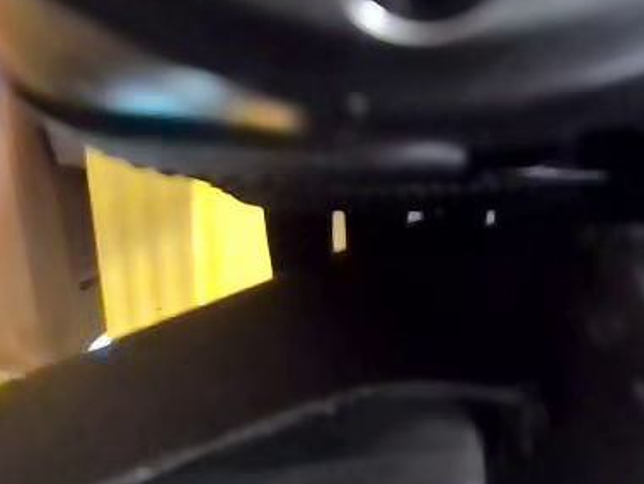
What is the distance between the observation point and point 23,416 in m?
0.077

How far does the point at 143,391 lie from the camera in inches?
2.92

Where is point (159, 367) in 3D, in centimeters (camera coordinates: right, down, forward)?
(-2.3, 1.8, 7.6)

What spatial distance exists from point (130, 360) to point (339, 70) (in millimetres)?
54

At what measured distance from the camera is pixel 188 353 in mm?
76

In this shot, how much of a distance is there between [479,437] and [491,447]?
20 millimetres

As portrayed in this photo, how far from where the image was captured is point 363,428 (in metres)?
0.097

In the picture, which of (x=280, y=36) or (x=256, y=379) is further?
(x=256, y=379)

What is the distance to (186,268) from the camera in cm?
24.7

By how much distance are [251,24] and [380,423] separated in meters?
0.074

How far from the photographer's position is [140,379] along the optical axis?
0.248ft

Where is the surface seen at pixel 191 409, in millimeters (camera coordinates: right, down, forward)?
(-18, 23, 70)

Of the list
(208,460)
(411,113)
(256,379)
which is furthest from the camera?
(208,460)

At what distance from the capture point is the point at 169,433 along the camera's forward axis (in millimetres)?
69

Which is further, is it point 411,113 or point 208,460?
point 208,460

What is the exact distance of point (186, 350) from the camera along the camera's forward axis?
3.02 inches

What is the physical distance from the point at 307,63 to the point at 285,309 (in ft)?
0.124

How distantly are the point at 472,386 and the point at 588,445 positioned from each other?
0.016m

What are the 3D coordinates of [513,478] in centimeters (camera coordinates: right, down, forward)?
(2.5, 3.1, 6.1)

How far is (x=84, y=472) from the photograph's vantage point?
0.225 feet

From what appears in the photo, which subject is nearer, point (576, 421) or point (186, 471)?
point (576, 421)

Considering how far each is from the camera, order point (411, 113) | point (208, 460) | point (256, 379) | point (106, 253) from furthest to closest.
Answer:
point (106, 253), point (208, 460), point (256, 379), point (411, 113)

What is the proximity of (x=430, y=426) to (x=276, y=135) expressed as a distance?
0.069 meters
